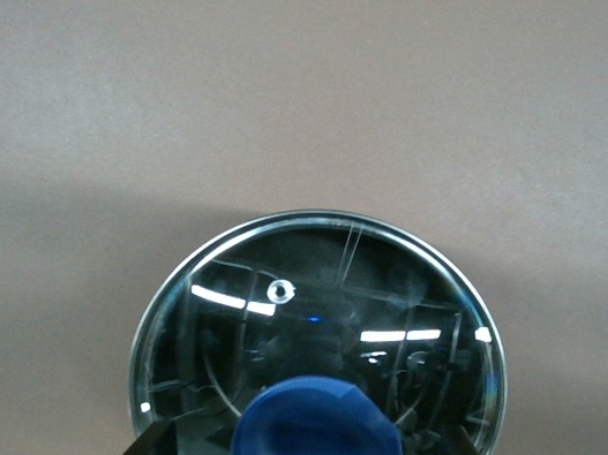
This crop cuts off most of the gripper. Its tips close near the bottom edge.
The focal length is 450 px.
### The distance from the gripper fingertips to the blue knob is what? Answer in a sentence.
The gap between the jaw tips and the blue knob is about 0.7 centimetres.

